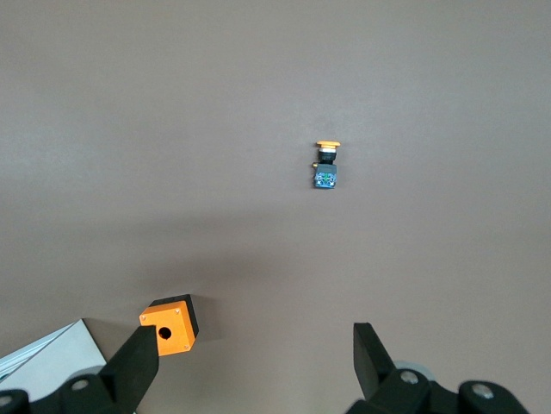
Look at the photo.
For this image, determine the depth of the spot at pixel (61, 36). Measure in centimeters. 55.2
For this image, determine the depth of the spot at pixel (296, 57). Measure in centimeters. 55.0
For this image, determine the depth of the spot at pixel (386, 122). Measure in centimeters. 56.2
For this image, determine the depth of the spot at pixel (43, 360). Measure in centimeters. 49.3
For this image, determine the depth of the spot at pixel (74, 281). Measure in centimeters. 60.6
